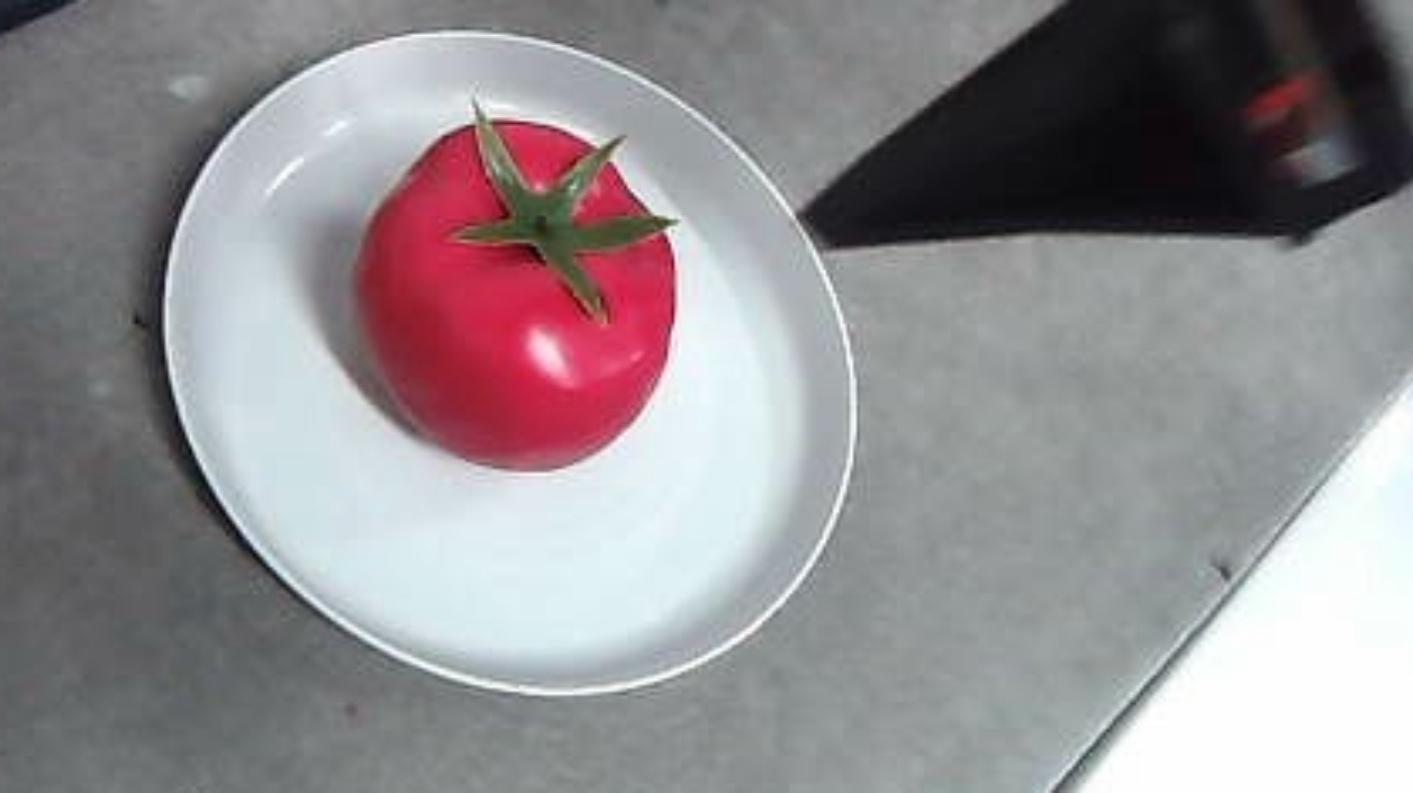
Question: checking depth order, the tomato at (x=517, y=291) or the plate at (x=693, y=578) nearer the camera?
Answer: The tomato.

Question: Width across the tomato at (x=517, y=291), please.
Answer: 7.8 centimeters.

Question: Judging by the image, how wide do you think the plate at (x=693, y=578) is?
Answer: 18.9 centimeters.

Question: Measure the tomato at (x=517, y=291) to the plate at (x=693, y=578), straight line.
Answer: 9.8 centimeters.

